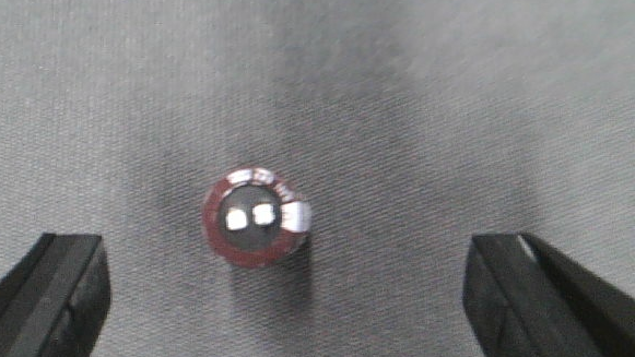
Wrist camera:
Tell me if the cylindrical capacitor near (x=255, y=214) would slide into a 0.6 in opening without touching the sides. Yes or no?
no

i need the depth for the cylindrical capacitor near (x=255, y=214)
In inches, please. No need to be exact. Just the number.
6

